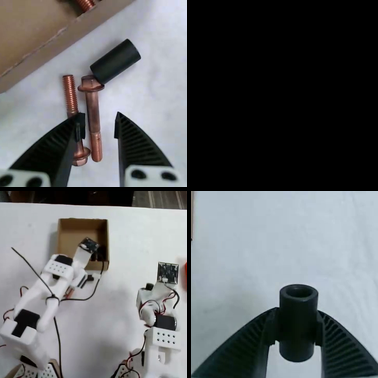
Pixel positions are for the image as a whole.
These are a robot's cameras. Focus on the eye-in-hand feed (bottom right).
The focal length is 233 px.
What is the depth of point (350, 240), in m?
0.22
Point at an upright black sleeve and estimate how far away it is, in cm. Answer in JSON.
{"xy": [298, 300], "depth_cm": 11.9}
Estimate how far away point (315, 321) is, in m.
0.13
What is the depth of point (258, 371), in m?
0.09
